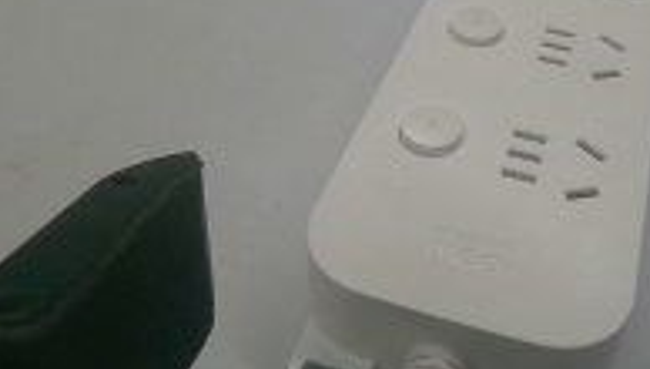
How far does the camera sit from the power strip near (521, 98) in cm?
17.2
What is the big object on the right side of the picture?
A power strip
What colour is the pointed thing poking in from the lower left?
Dark green
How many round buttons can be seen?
Two
